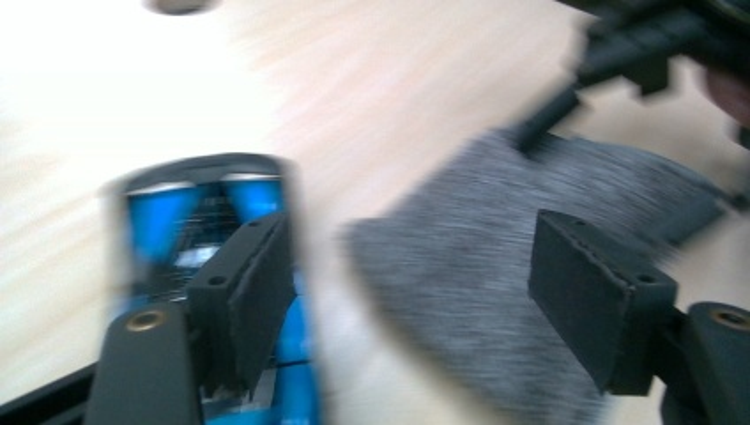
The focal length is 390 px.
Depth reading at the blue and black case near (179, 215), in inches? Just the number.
5.7
